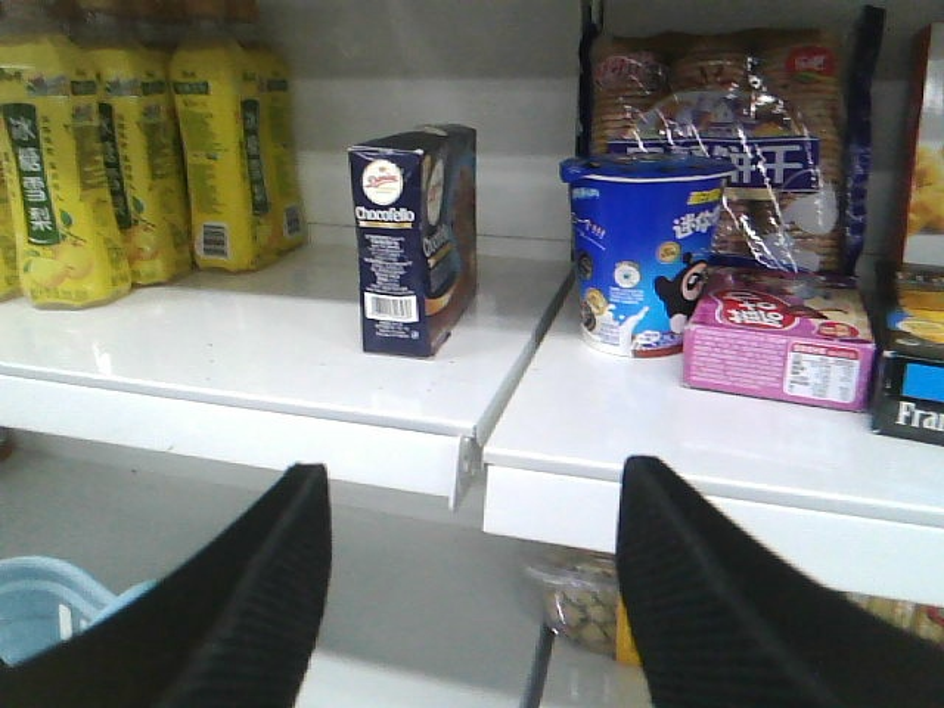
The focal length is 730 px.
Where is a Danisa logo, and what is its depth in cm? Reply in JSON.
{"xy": [381, 180], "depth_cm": 39.2}
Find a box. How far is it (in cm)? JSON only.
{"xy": [778, 335], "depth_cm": 36.0}
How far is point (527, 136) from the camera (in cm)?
63.6
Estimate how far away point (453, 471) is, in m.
0.34
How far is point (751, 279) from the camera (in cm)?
46.1
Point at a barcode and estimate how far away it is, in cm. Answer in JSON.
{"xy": [388, 309], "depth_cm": 41.6}
